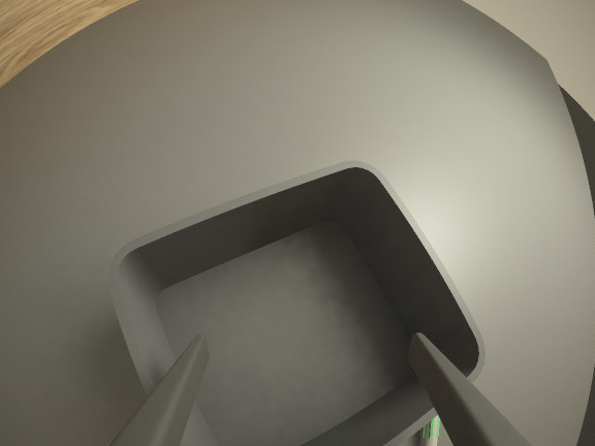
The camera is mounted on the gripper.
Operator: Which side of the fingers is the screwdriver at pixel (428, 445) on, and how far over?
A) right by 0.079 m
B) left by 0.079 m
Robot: A)
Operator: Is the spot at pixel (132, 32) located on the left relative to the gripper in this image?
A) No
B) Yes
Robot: B)
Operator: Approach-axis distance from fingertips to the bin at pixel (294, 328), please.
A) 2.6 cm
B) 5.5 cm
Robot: B)
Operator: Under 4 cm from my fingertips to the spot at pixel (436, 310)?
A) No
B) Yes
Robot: A)
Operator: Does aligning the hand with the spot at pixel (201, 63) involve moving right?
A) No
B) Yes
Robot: A)
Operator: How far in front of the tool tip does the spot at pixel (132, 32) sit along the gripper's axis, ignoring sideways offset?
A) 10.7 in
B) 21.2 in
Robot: A)
